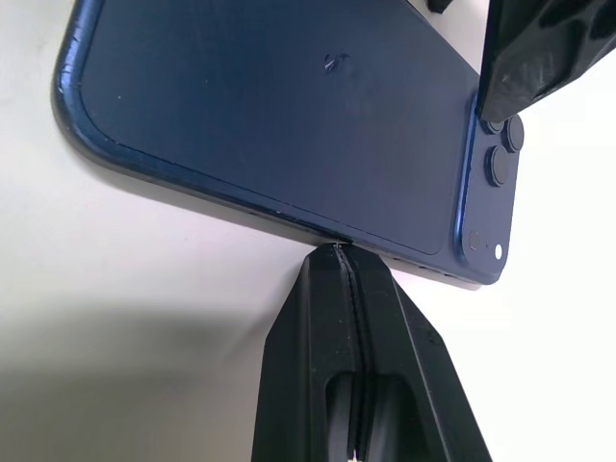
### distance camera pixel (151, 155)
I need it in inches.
2.8 inches

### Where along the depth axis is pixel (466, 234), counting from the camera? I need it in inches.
5.1 inches

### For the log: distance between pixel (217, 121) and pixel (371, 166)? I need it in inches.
1.7 inches

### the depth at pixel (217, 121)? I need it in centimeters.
7.7 centimeters

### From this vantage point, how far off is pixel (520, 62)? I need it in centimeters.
8.7 centimeters

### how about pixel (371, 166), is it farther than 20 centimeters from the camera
No

